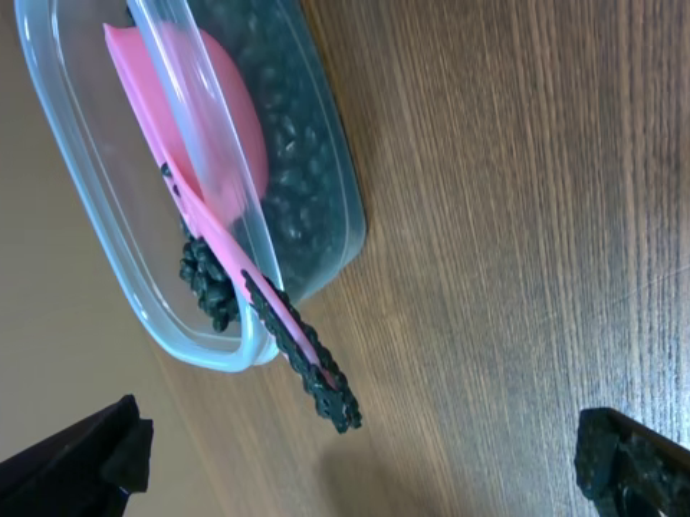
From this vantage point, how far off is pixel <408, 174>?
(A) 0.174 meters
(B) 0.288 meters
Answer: (A) 0.174 meters
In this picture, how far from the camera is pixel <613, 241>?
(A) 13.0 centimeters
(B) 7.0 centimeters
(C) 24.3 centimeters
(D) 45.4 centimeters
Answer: (A) 13.0 centimeters
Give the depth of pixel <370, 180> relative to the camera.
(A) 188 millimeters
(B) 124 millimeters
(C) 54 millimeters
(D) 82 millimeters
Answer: (A) 188 millimeters
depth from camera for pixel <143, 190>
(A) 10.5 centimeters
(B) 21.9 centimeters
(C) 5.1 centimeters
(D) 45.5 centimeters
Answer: (B) 21.9 centimeters
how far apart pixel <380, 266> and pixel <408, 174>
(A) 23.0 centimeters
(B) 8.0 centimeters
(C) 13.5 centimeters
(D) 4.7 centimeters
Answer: (D) 4.7 centimeters
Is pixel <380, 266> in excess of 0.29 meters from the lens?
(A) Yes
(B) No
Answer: (B) No
